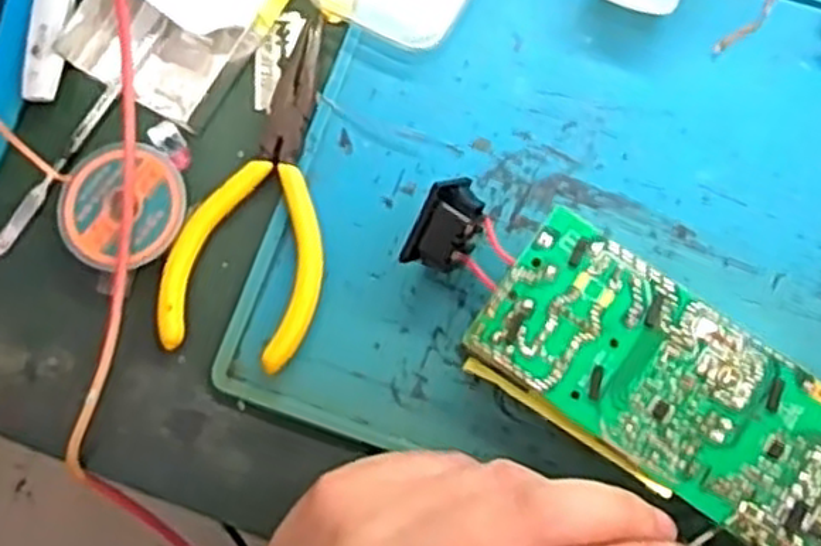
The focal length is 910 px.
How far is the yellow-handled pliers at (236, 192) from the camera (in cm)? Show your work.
Edges: (319, 19), (169, 351)
True size across the line of sight ~ 13.3 cm
Size in the image = sqrt((319 - 169)**2 + (351 - 19)**2) = 364 px
Depth = focal length * true size / size in the image = 910 * 13.3 / 364 = 33.2 cm
